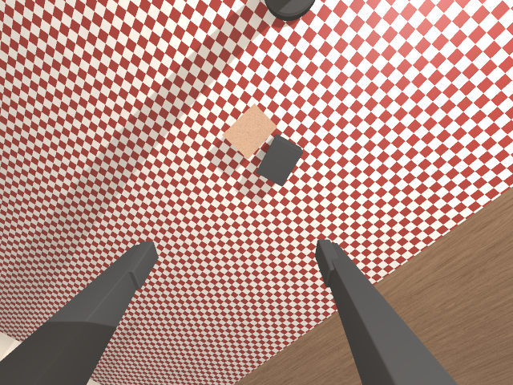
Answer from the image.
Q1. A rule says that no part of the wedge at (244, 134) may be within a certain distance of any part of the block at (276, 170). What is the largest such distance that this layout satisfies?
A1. 0.3 inches

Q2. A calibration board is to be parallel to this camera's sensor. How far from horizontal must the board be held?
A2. 22 deg

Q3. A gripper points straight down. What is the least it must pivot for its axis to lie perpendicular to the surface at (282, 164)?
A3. 0 deg

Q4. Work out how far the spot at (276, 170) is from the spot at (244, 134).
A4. 3.6 inches

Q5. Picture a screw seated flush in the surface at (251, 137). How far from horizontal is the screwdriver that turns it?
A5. 51 deg

